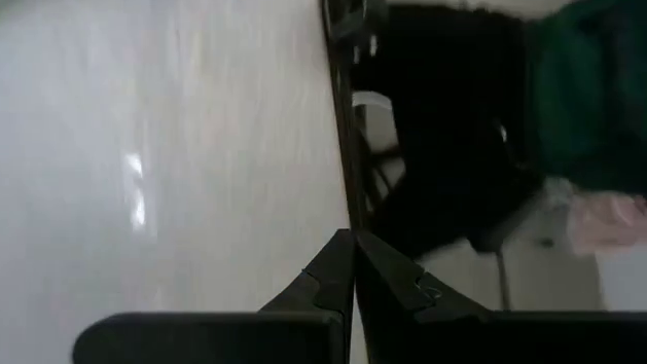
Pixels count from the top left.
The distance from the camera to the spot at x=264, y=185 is 0.24 m.
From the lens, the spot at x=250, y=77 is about 0.24 m away.
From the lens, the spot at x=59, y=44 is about 0.18 m away.
